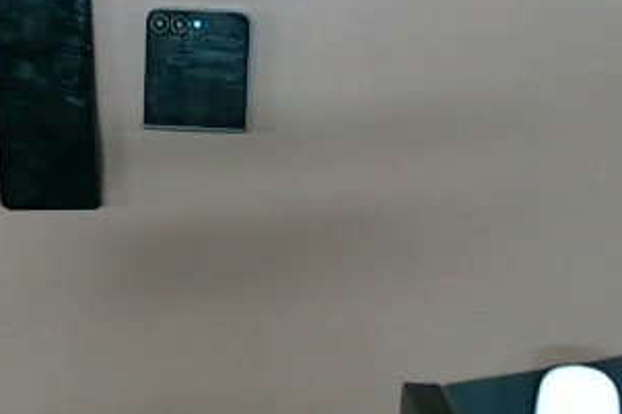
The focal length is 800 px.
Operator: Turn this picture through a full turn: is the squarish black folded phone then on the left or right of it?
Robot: left
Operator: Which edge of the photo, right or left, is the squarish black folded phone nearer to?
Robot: left
